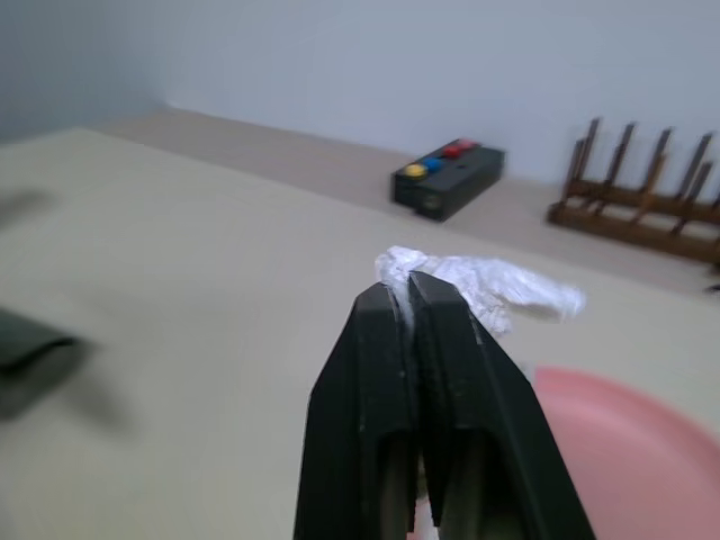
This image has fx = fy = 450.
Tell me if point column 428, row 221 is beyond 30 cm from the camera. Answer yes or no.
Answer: yes
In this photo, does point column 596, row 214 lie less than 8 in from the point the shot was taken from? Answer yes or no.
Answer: no
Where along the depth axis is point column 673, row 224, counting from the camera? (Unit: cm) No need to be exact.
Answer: around 50 cm
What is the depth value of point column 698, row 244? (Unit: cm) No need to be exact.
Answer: around 44 cm
